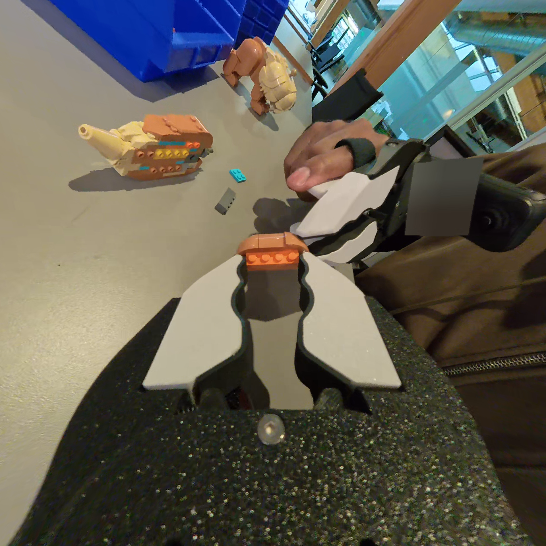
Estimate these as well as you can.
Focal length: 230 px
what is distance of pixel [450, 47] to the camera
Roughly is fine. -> 366 cm
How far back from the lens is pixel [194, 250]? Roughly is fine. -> 18 cm
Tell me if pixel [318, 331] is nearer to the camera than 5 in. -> yes
